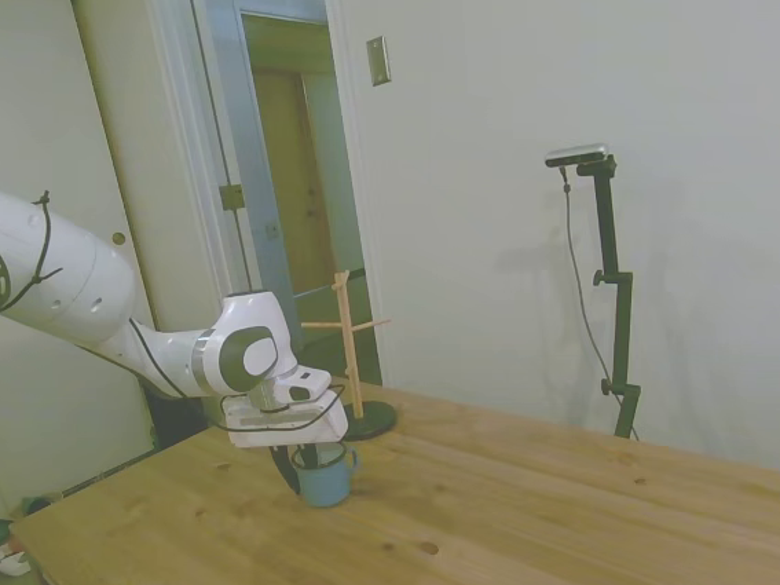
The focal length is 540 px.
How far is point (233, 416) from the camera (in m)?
0.872
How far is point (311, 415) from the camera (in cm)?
83.7
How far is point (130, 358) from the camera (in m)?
0.702
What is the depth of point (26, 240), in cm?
47.3
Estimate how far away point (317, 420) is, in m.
0.835
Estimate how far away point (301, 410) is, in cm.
83.6
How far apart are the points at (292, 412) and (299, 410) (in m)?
0.015
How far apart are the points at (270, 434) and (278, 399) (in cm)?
8.4
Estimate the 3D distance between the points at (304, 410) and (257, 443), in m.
0.112
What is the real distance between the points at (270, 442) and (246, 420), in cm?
5.2
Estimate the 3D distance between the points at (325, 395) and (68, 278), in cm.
41.4
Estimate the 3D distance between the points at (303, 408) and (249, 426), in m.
0.112
